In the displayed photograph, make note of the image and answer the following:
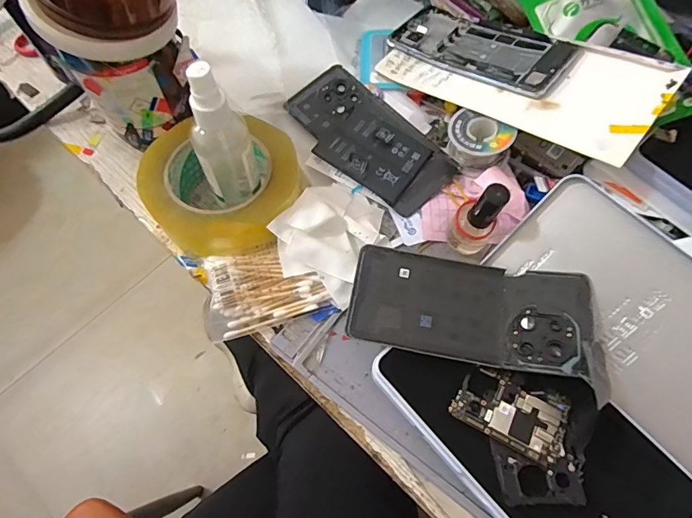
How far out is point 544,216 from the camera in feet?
0.98

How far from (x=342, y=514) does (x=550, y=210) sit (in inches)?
13.76

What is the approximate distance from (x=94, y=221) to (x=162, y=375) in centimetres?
52.0

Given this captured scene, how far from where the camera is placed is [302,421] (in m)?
0.44

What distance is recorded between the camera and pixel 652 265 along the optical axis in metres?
0.27

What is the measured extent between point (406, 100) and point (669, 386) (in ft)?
1.01

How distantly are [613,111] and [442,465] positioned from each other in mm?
296

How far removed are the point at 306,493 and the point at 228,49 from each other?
438 millimetres

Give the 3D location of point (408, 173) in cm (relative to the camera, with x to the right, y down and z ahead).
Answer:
(5.4, -7.4, 36.2)

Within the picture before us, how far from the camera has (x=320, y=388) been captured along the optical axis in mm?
298

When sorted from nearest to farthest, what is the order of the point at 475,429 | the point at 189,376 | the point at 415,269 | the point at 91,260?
the point at 475,429
the point at 415,269
the point at 189,376
the point at 91,260

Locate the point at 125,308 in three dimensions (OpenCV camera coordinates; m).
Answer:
(-0.576, 0.131, 1.097)

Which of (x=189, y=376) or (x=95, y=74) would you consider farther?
(x=189, y=376)

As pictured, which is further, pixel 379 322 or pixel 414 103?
pixel 414 103

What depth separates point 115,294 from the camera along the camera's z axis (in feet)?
3.63

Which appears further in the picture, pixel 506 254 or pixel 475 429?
pixel 506 254

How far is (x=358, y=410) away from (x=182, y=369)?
0.87 metres

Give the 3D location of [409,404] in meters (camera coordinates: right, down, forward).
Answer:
(0.041, 0.094, 0.270)

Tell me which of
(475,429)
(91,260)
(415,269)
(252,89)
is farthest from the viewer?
(91,260)

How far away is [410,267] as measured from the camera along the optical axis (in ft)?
1.00

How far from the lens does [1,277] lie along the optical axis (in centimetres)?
110.7

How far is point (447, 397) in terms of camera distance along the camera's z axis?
0.894ft

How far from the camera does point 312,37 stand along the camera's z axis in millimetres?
416
